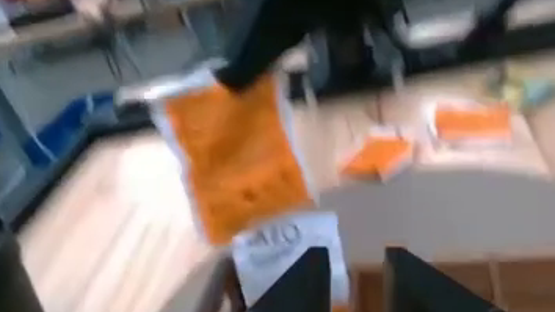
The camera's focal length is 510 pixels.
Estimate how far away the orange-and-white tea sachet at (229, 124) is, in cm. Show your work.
True size ≈ 7.6 cm
Edges: (207, 69), (268, 219)
Apparent size = √((268 − 207)² + (219 − 69)²) = 162 px
Distance from the camera = focal length × true size / apparent size = 510 × 7.6 / 162 = 23.9 cm
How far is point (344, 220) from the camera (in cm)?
42.1
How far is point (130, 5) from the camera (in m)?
1.861
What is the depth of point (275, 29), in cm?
21.9
